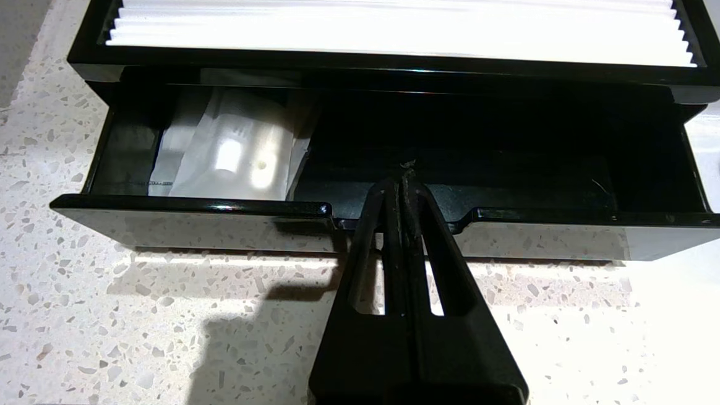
lens-to-counter near column 93, row 329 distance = 160 mm.
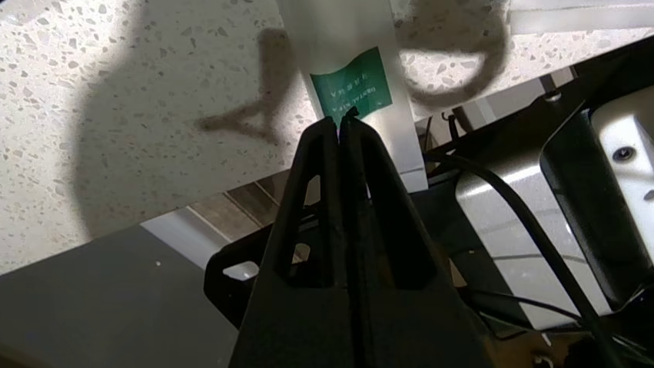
lens-to-point at column 259, row 134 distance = 224 mm.
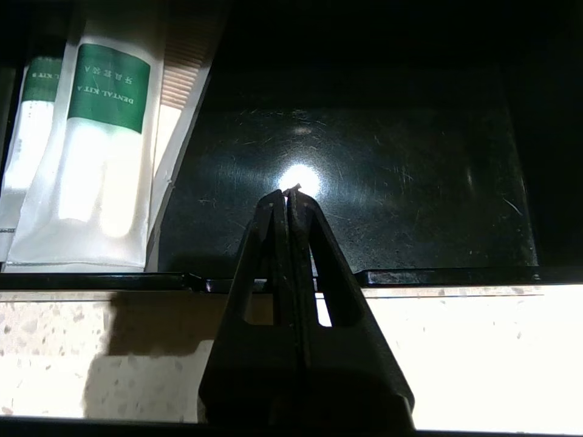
lens-to-drawer floor near column 350, row 182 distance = 159 mm.
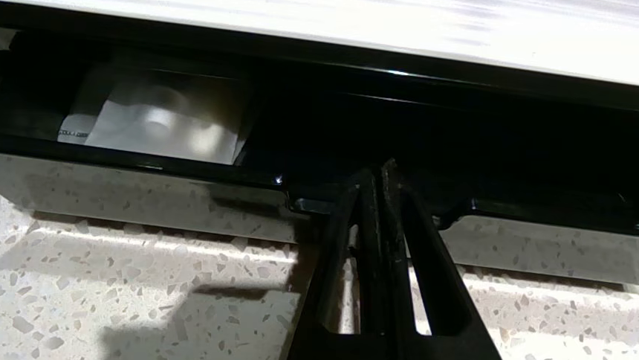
lens-to-white plastic-wrapped packet near column 158, row 121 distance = 144 mm.
